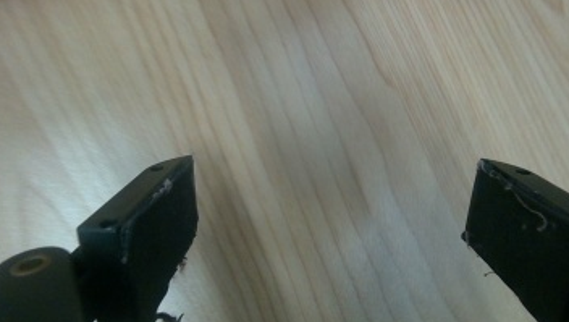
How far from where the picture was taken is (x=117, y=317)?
0.220 feet

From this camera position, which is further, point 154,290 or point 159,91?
point 159,91

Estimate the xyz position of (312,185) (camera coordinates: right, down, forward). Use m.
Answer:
(0.010, 0.009, 0.128)

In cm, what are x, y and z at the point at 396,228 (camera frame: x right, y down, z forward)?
(4.3, 2.6, 13.3)

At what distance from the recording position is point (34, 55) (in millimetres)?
115

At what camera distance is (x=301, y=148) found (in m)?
0.128

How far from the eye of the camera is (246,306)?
120mm

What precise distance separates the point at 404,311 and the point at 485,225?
0.060 meters

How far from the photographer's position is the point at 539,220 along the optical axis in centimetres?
6.9

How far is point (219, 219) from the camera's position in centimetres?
12.1

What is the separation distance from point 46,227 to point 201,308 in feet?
0.180

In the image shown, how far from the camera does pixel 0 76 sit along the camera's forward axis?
113mm

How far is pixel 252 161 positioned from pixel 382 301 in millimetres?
71

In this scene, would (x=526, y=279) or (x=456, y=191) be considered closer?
(x=526, y=279)

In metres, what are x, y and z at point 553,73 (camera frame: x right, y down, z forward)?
(0.121, -0.039, 0.152)

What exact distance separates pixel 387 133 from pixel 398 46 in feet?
0.118

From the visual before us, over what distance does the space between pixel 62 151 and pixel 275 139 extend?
0.226ft

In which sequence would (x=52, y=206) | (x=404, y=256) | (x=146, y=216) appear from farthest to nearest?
(x=404, y=256) > (x=52, y=206) > (x=146, y=216)

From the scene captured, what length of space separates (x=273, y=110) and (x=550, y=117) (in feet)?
0.405

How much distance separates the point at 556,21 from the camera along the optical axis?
0.155 meters

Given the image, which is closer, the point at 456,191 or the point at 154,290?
the point at 154,290

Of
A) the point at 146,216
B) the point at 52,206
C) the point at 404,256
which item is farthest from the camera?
the point at 404,256

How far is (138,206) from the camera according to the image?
69mm
